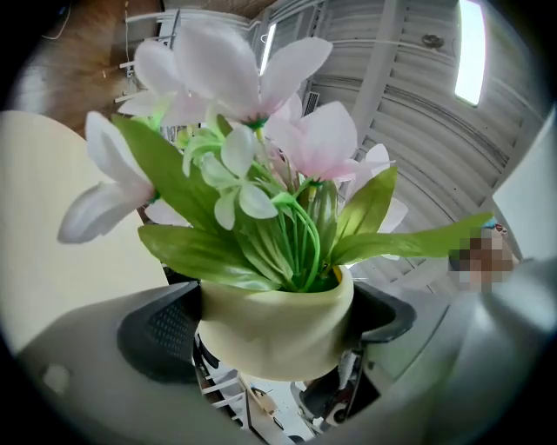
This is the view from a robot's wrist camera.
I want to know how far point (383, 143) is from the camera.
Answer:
About 1233 millimeters
